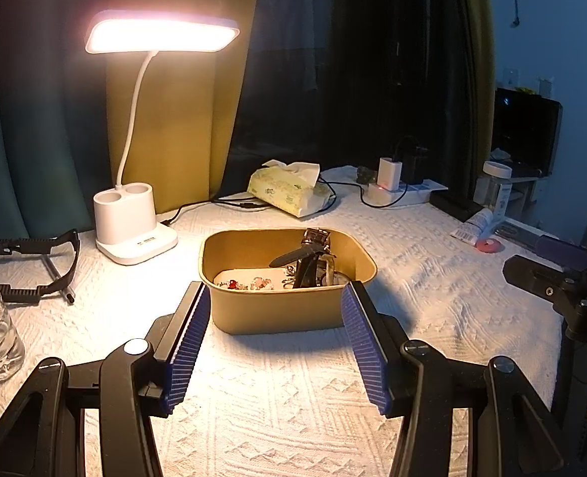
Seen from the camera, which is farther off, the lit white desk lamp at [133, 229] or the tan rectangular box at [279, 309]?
the lit white desk lamp
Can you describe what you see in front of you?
A table with a white cloth holds a tan container with small items in it, a desk lamp, a pack of tissues and some cables, with curtains behind and gripper jaws in front.
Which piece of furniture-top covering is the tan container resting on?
a white textured cloth
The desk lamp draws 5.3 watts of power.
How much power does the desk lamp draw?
5.3 watts
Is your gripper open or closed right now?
Your question is about my gripper, and it is open.
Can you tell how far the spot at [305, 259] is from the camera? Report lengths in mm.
275mm
